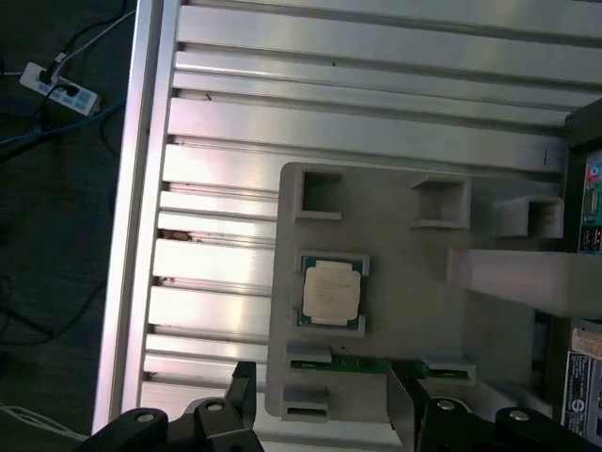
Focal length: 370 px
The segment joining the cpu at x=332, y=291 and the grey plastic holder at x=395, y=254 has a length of 61 mm.
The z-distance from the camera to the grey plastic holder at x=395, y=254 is 303 mm.
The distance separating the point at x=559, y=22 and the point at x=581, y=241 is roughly 187 mm.
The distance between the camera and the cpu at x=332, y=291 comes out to 288 mm.
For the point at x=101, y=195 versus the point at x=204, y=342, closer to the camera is the point at x=204, y=342.
